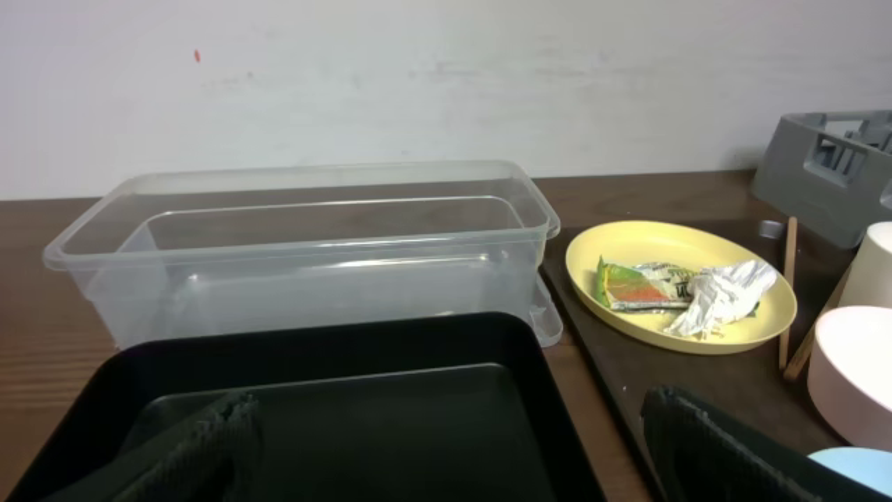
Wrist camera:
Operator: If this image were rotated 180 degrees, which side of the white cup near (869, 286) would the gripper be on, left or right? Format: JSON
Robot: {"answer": "right"}
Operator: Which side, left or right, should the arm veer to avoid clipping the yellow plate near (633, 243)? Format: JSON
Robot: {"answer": "left"}
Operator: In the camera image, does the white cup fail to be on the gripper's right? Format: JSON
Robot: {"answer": "no"}
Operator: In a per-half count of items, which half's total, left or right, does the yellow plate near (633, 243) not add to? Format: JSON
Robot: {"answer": "left"}
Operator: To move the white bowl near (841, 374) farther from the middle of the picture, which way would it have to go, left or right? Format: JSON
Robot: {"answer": "right"}
